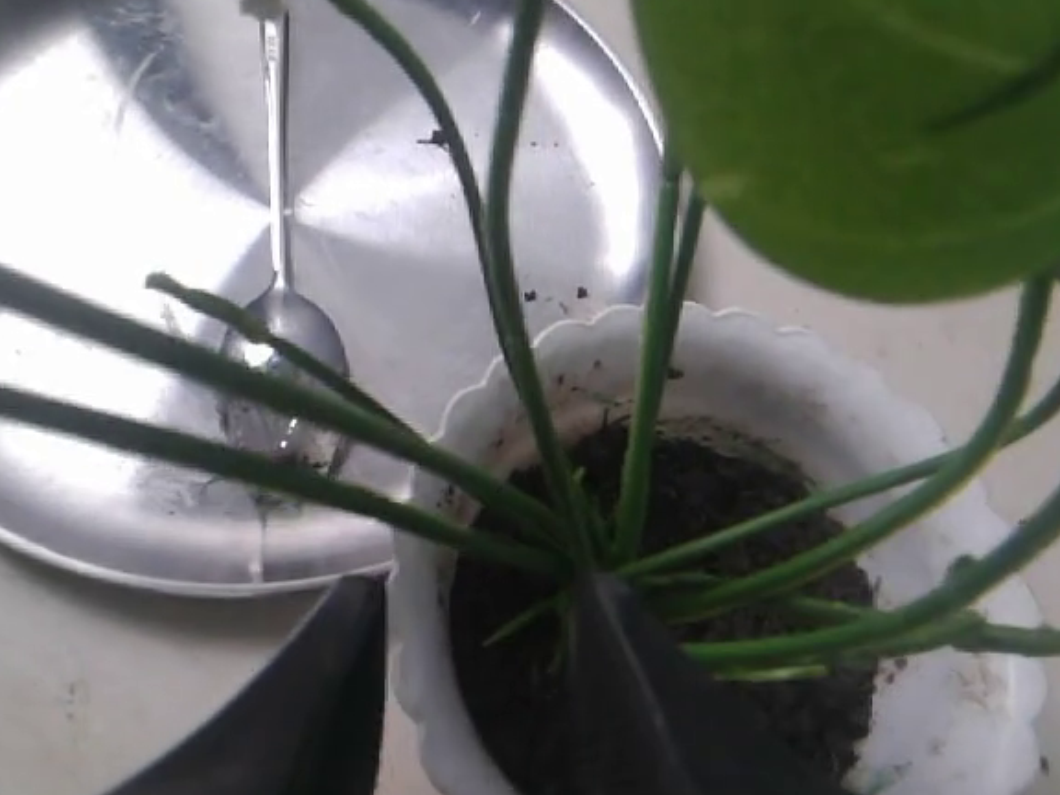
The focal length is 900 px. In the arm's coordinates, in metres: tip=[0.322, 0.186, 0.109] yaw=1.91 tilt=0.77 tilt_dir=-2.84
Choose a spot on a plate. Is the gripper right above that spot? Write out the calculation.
Plate: pixel (48, 216)
Spot straight below the gripper: (464, 683)
Error right in the image ≈ -0.133 m
Error up in the image ≈ 0.150 m
Image right, in the arm's axes = (cos(yaw), sin(yaw)) = (cos(1.91), sin(1.91)) = (-0.333, 0.943)
Image up, in the arm's axes = (-sin(yaw), cos(yaw)) = (-0.943, -0.333)
Move = error right · image right + error up · image up = -0.133 · (-0.333, 0.943) + 0.150 · (-0.943, -0.333) = (-0.097, -0.175) m
Goal = tip + move = (0.322, 0.186) + (-0.097, -0.175) = (0.225, 0.011) m
Distance to move = √((-0.097)² + (-0.175)²) = 0.200 m
Lined up (within 0.02 m)? 0.200 ≥ 0.02, so no
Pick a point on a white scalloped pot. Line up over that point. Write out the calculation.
White scalloped pot: pixel (766, 345)
Spot straight below the gripper: (464, 683)
Error right in the image ≈ 0.063 m
Error up in the image ≈ 0.071 m
Image right, in the arm's axes = (cos(yaw), sin(yaw)) = (cos(1.91), sin(1.91)) = (-0.333, 0.943)
Image up, in the arm's axes = (-sin(yaw), cos(yaw)) = (-0.943, -0.333)
Move = error right · image right + error up · image up = 0.063 · (-0.333, 0.943) + 0.071 · (-0.943, -0.333) = (-0.088, 0.036) m
Goal = tip + move = (0.322, 0.186) + (-0.088, 0.036) = (0.234, 0.222) m
Distance to move = √((-0.088)² + 0.036²) = 0.095 m
Lined up before moving (within 0.02 m)? 0.095 ≥ 0.02, so no
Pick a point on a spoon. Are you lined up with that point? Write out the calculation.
Spoon: pixel (278, 234)
Spot straight below the gripper: (464, 683)
Error right in the image ≈ -0.061 m
Error up in the image ≈ 0.149 m
Image right, in the arm's axes = (cos(yaw), sin(yaw)) = (cos(1.91), sin(1.91)) = (-0.333, 0.943)
Image up, in the arm's axes = (-sin(yaw), cos(yaw)) = (-0.943, -0.333)
Move = error right · image right + error up · image up = -0.061 · (-0.333, 0.943) + 0.149 · (-0.943, -0.333) = (-0.120, -0.107) m
Goal = tip + move = (0.322, 0.186) + (-0.120, -0.107) = (0.202, 0.079) m
Distance to move = √((-0.120)² + (-0.107)²) = 0.161 m
Lined up (within 0.02 m)? 0.161 ≥ 0.02, so no
